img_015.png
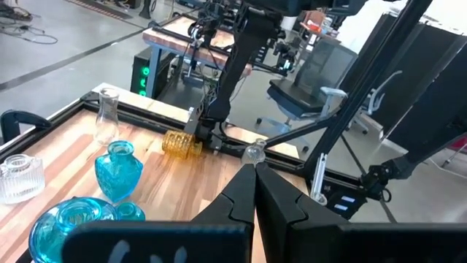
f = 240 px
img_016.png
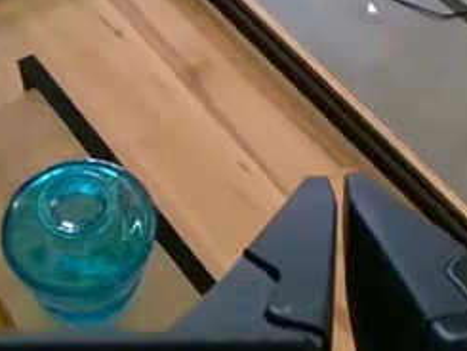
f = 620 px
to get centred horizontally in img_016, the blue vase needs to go right.
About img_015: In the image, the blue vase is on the left.
